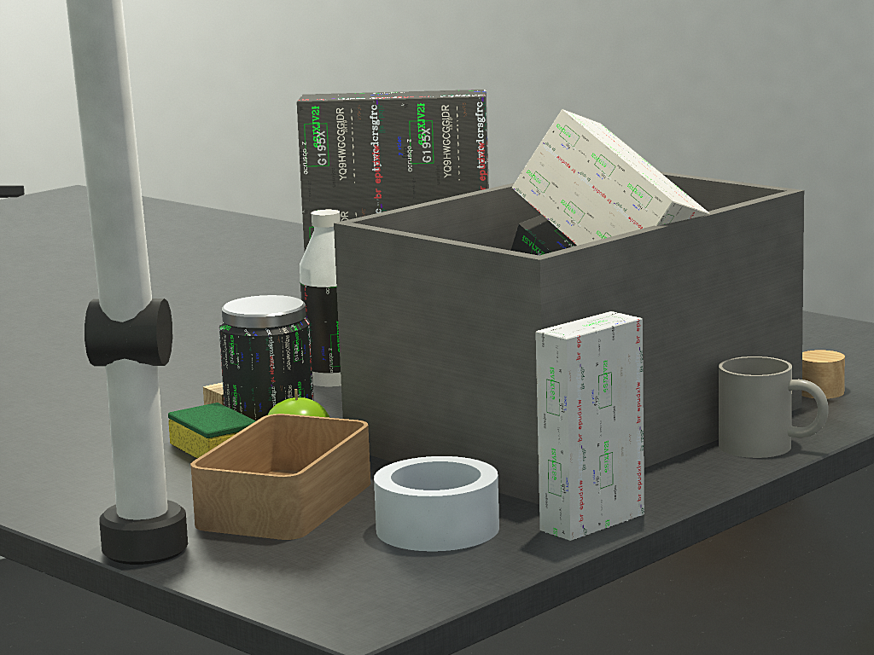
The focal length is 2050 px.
[request] Is the cylinder at (824, 372) less than 3 m out from the lens?
[reply] yep
[request] Please tell me the depth of the mug at (761, 407) as seen from the camera.
[reply] 1.89 m
[request] Let me know the depth of the box at (597, 183).
[reply] 1.90 m
